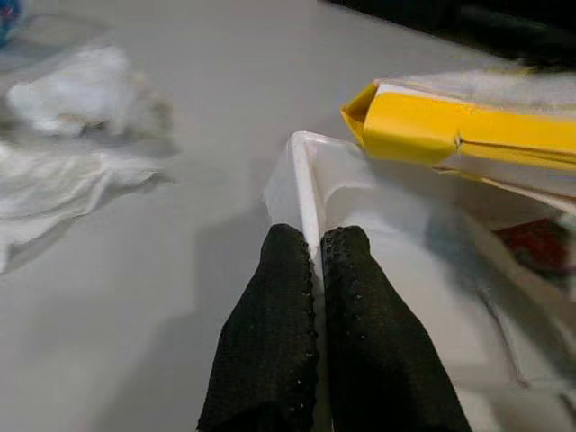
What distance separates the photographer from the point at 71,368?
0.095 meters

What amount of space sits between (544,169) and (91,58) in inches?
7.55

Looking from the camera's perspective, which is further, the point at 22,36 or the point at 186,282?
the point at 22,36

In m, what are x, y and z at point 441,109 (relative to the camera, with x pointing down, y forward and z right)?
(-0.031, 0.109, 0.047)

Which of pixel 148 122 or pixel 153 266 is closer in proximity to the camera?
pixel 153 266

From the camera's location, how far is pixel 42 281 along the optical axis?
0.368ft

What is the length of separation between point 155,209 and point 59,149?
52mm

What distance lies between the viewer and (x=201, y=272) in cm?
12.5

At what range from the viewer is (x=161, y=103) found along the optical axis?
0.200m

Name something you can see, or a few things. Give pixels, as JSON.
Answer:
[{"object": "clear plastic tray", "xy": [301, 175]}]

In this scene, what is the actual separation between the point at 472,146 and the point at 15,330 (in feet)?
0.460

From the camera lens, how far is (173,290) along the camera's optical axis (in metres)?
0.118

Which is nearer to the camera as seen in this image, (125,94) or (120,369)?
(120,369)

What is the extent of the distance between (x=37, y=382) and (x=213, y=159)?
4.38 inches

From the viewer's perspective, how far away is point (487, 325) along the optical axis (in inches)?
5.06

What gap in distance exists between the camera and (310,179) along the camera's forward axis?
0.113 m

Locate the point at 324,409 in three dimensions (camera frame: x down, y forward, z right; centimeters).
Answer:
(3.6, 6.6, 0.7)

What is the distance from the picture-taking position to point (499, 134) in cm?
10.2
